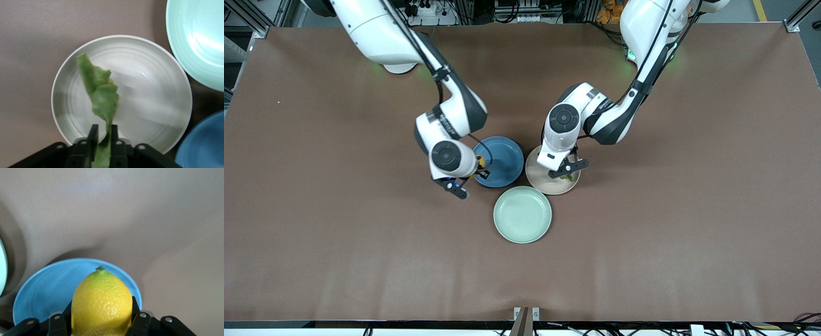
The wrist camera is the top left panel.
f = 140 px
Q1. Is the beige-pink plate at 151,98 beyond where the jaws end up after a 2 cm advance along their pointing direction? Write 1 for yes and 0 for no.
A1. 1

Q2. If you want to line up with the beige-pink plate at 151,98, is it a left or a right move? Tell me briefly.
A2. Right.

Q3. What translation, sideways and vertical only, points the jaws at the green lettuce at 99,95 in cm? Answer in a sentence.
A3. Shift it 0.5 cm left and 5.2 cm up.

